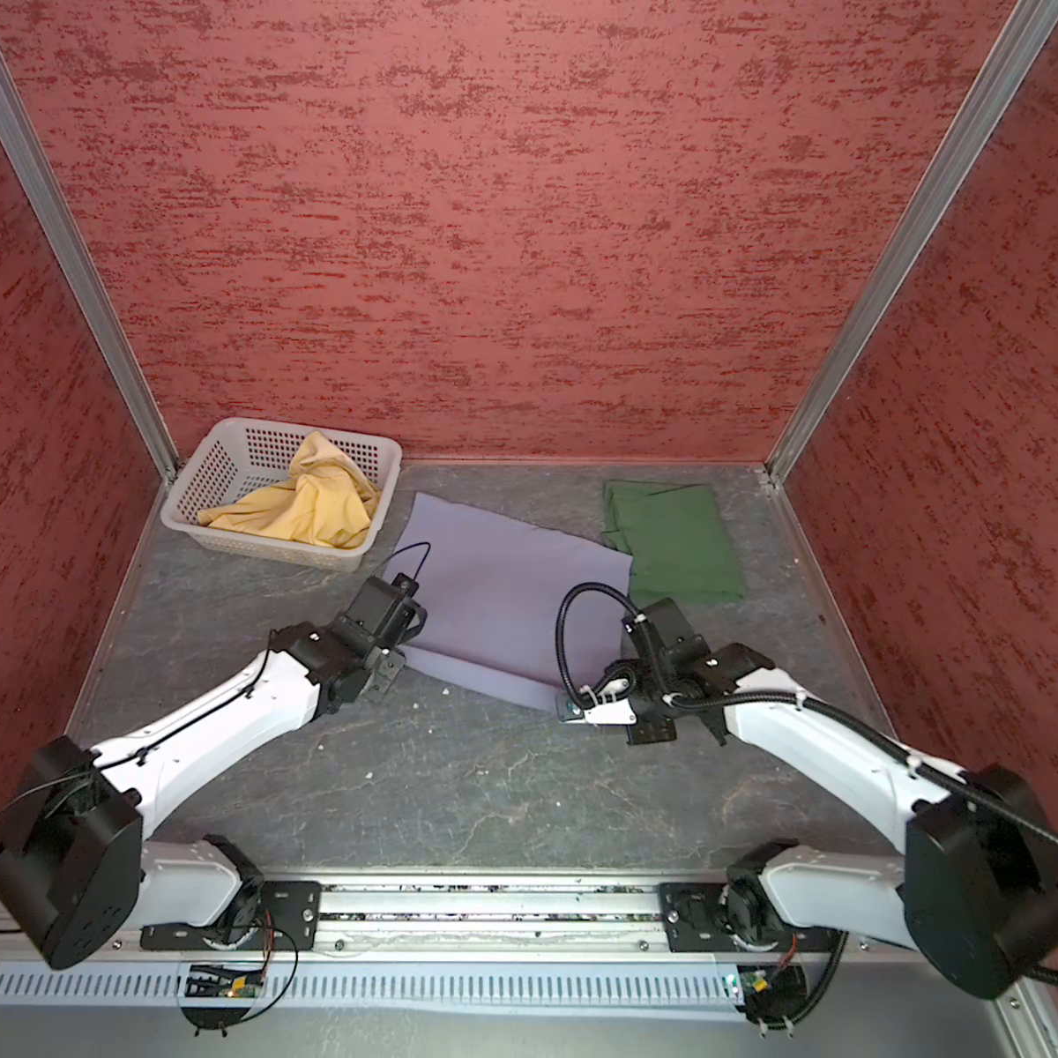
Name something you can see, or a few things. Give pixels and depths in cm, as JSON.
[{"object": "white plastic laundry basket", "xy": [312, 495], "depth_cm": 98.6}, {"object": "yellow skirt", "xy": [327, 500], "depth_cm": 98.9}]
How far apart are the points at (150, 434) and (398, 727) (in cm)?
73.0
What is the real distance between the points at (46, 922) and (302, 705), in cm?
22.3
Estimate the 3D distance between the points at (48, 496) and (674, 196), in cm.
97.3
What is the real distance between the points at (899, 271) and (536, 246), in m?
0.550
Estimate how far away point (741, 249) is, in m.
0.950
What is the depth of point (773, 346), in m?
1.085
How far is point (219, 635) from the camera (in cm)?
99.8
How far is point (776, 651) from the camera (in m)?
0.997
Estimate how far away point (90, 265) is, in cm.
96.9
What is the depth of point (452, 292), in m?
0.998
